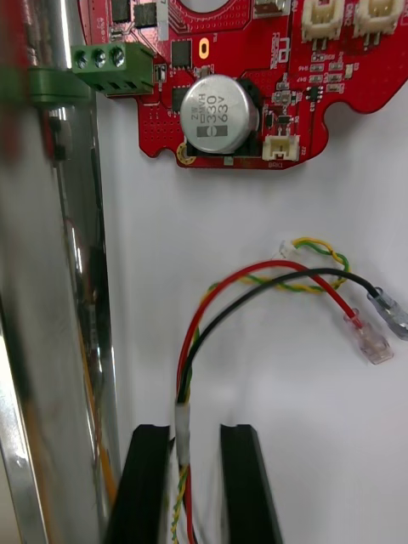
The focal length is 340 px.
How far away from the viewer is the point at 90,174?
0.104 meters

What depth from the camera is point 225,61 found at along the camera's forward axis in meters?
0.083

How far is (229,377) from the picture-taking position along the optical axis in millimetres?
119

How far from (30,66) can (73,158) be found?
2.4 centimetres

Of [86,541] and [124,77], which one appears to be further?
[86,541]

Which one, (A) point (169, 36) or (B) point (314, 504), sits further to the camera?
(B) point (314, 504)

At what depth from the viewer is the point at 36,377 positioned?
0.103 m

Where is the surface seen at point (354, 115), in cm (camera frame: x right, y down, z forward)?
(4.2, -4.2, 8.9)

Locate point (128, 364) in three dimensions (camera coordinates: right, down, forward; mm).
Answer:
(-25, 34, 124)

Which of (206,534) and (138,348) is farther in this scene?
(206,534)

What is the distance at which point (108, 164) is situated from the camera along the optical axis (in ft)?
0.340

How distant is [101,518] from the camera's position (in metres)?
0.142

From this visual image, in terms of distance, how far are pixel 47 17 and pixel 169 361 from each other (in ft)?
0.357

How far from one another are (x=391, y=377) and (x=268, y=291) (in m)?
0.050

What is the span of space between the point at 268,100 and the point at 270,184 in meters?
0.023

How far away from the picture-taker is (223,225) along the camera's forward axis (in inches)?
4.06

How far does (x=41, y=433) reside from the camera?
0.108 m

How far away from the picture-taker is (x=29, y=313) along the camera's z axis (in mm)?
97

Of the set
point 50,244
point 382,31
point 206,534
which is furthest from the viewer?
point 206,534

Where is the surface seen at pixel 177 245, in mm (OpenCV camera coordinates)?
(-6, -8, 108)

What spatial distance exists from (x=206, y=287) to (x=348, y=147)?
5.8 cm

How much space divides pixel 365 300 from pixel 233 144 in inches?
2.55

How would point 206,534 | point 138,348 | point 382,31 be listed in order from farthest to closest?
point 206,534
point 138,348
point 382,31
